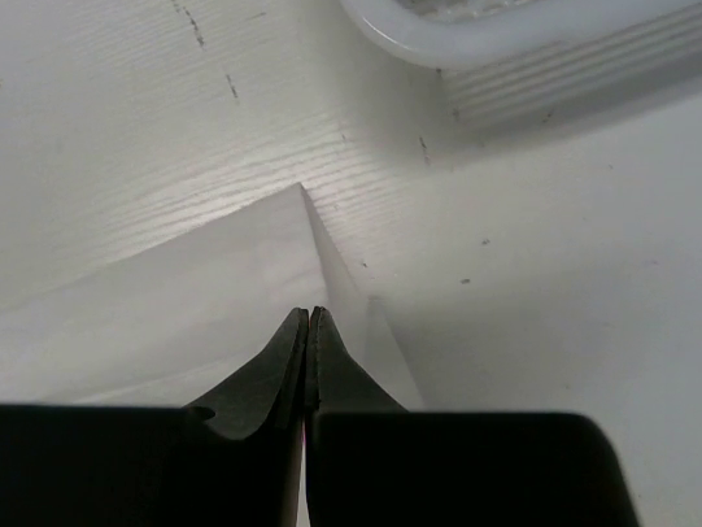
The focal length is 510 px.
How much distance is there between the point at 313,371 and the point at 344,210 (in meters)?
0.168

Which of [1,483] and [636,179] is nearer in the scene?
[1,483]

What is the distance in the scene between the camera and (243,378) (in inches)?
3.64

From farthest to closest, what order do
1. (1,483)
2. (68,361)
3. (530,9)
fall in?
(68,361), (530,9), (1,483)

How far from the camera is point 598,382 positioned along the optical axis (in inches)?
10.15

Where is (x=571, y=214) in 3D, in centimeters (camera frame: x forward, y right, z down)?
(25.8, 11.0, -2.4)

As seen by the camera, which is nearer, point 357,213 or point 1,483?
point 1,483

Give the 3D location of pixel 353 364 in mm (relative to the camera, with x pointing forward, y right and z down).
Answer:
(101, 0, 20)

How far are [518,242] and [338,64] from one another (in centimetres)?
12.8

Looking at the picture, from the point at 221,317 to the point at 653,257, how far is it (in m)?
0.220

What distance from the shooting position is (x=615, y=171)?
0.258m

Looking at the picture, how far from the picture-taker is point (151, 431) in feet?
0.106

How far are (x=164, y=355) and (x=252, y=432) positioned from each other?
0.214 meters

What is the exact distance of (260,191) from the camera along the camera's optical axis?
10.15 inches

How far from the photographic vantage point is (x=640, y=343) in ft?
0.846

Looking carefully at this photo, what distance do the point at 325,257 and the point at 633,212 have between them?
0.514 ft

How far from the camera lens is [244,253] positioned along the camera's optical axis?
25.8 centimetres

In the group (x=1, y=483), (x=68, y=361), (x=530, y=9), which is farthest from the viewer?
(x=68, y=361)

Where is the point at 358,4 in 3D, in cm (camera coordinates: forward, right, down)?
(15.4, 0.2, -7.8)

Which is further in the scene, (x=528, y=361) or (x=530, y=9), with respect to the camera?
(x=528, y=361)

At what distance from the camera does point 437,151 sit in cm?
25.8

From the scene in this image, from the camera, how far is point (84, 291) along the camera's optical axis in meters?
0.257

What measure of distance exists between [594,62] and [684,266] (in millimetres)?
112
